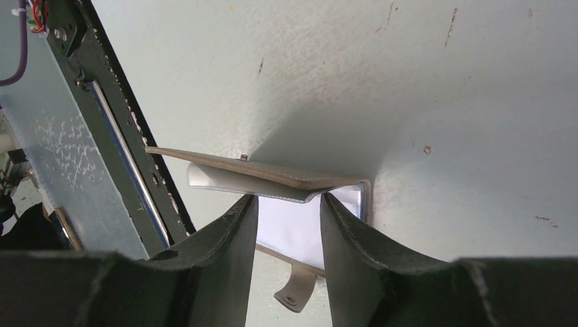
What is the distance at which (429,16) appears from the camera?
5.18 inches

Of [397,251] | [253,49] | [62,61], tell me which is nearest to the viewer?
[397,251]

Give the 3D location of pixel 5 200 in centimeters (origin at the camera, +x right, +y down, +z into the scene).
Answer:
(-81.4, 10.5, 82.8)

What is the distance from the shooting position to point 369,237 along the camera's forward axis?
0.285ft

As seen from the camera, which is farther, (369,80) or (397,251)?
(369,80)

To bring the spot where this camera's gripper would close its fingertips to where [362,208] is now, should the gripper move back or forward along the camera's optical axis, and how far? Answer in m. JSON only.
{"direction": "forward", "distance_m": 0.027}

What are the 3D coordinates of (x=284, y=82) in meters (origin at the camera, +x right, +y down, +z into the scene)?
(-0.004, -0.052, 0.188)

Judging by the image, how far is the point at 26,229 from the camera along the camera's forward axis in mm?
864

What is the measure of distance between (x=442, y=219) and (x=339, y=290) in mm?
94

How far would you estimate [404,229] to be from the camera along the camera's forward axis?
0.562 ft

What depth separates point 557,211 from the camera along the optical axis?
126mm

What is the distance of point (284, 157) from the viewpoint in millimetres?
207

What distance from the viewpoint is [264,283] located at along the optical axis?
26.9cm

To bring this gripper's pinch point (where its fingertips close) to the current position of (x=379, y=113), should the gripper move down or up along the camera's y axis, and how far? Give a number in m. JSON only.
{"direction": "up", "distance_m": 0.044}

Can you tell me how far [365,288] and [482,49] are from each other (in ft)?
0.389

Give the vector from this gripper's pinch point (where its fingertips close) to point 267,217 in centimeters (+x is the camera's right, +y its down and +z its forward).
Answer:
(-1.7, 2.5, 7.9)

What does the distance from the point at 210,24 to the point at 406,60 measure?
0.142 metres

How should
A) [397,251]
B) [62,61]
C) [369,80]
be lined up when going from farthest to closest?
[62,61] → [369,80] → [397,251]

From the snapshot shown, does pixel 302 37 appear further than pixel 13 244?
No

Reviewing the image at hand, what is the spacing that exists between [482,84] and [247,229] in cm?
11.8

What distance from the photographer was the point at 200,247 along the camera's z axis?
0.256 ft

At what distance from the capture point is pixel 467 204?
14.7 centimetres

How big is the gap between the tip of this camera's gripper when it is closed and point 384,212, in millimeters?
64

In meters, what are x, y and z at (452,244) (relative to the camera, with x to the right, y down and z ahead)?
(0.087, 0.043, 0.157)

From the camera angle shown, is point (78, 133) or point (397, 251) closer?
point (397, 251)

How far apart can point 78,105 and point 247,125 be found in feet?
0.986

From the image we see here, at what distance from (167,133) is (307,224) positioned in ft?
0.556
